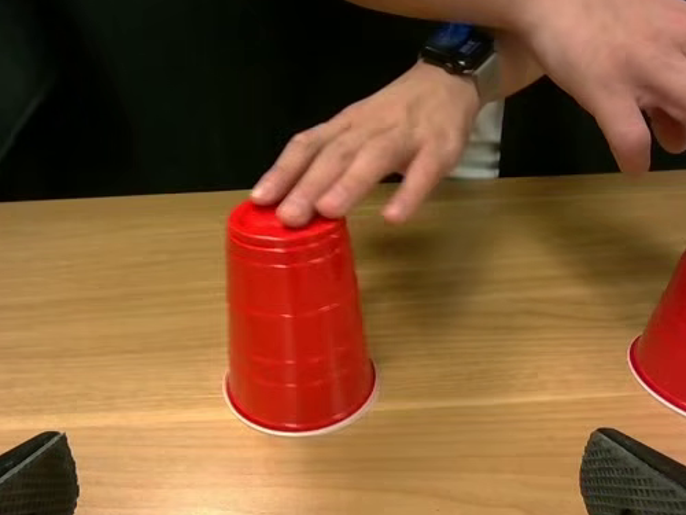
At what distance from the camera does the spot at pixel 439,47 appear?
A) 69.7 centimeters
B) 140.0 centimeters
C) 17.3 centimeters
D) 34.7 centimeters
D
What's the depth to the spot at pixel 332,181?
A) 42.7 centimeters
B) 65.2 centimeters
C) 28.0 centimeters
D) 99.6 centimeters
C
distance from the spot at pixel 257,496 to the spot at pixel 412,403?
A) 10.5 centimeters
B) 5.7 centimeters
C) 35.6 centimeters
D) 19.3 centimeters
A
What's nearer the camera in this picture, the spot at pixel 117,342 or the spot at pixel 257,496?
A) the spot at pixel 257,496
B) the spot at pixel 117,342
A
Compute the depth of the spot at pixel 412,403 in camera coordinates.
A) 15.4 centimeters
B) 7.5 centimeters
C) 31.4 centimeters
C
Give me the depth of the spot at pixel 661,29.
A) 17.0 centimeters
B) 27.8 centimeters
B
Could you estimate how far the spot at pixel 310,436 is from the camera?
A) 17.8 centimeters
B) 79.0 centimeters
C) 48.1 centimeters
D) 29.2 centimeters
D
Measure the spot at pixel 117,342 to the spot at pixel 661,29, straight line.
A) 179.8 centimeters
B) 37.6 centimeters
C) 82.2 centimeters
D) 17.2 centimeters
B
